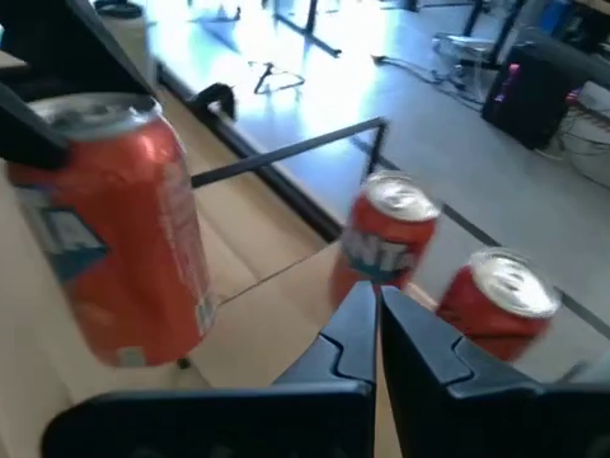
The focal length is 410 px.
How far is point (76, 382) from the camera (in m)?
0.319
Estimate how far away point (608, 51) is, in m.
3.071
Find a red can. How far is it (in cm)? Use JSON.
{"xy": [108, 208], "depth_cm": 14.9}
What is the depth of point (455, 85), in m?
3.271
